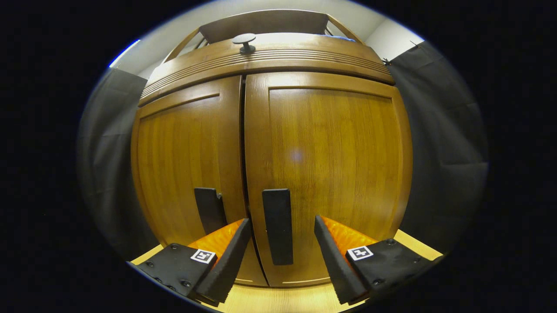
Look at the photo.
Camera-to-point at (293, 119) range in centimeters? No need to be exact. 17 cm
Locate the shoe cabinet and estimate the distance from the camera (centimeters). (270, 165), 18 cm
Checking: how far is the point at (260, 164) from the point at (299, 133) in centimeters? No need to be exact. 7 cm
